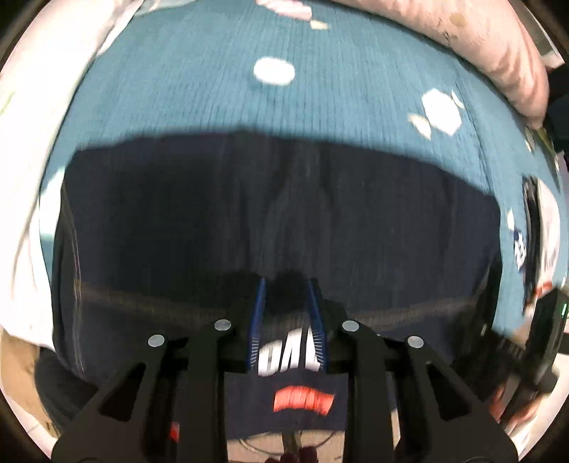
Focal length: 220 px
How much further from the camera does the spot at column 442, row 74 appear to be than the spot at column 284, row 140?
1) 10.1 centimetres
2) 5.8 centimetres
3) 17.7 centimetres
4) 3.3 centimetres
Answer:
4
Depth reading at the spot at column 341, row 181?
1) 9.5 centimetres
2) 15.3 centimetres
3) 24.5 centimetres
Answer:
2
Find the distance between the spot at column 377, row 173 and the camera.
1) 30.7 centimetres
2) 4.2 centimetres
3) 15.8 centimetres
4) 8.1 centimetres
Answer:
3
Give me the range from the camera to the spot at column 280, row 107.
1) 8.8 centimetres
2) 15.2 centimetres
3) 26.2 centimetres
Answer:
2
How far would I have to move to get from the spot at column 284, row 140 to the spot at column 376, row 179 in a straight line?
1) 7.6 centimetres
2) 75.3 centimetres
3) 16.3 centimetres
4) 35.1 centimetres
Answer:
1
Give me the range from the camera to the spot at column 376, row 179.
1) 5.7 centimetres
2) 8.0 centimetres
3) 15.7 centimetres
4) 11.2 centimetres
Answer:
3
